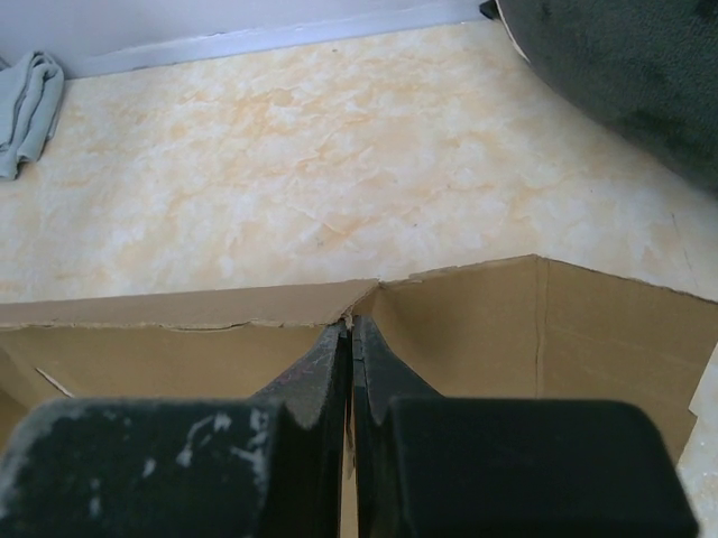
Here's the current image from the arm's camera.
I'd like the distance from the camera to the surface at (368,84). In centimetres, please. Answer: That's 46.2 cm.
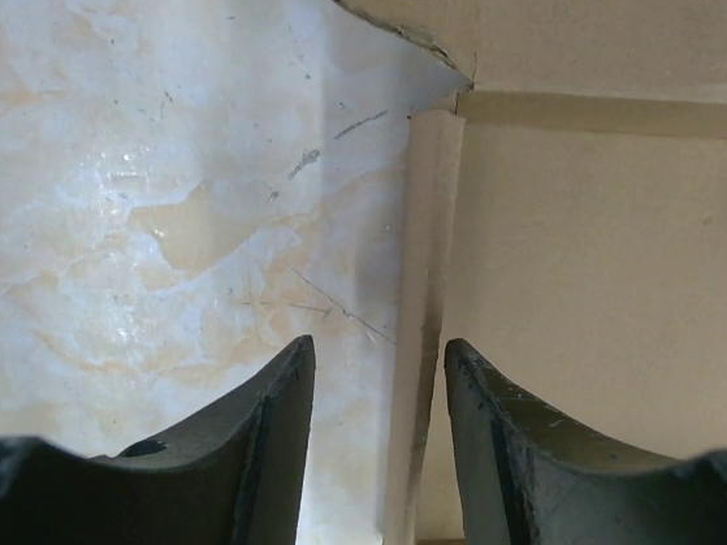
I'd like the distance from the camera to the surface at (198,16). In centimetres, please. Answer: That's 16.2 cm.
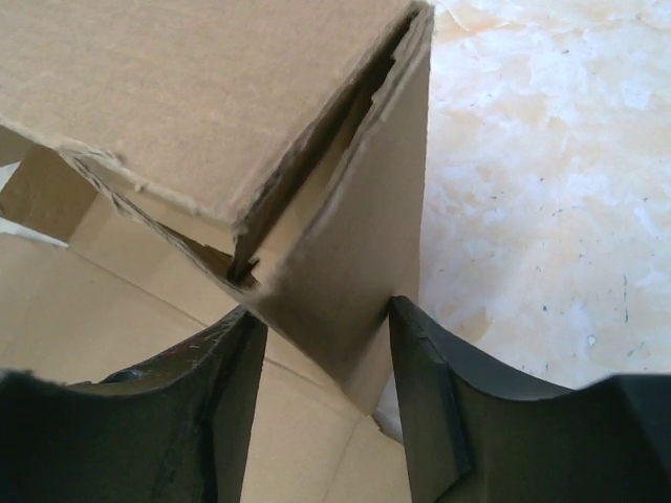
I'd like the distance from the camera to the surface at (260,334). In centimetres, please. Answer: That's 13.0 cm.
